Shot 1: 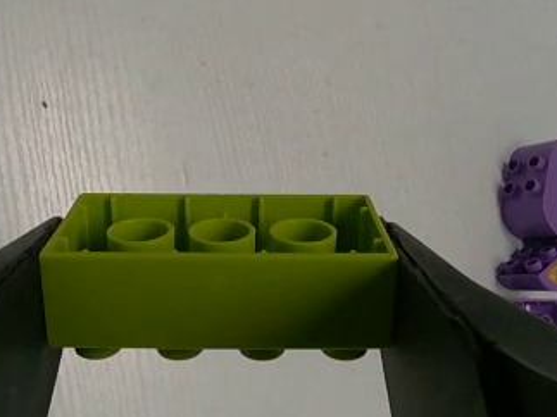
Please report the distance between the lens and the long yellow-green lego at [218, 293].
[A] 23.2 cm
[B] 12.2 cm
B
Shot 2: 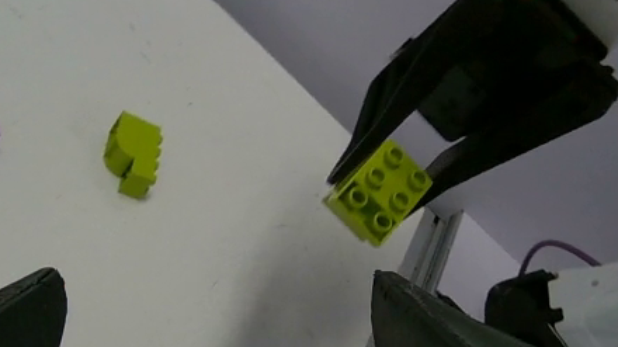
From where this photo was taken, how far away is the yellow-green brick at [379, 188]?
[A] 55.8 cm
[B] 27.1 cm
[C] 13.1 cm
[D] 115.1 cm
B
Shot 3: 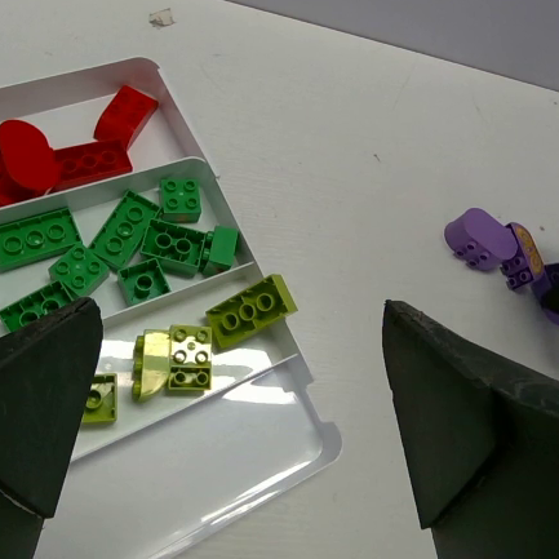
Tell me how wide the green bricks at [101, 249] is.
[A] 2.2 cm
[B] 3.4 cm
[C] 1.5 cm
B
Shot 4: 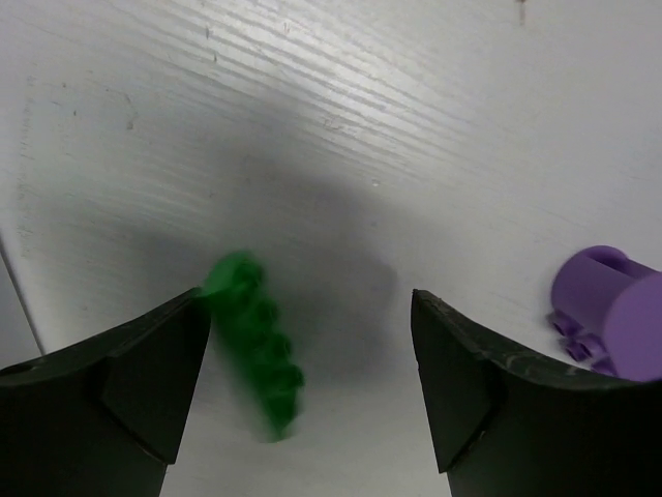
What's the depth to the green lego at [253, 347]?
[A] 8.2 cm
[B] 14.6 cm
B
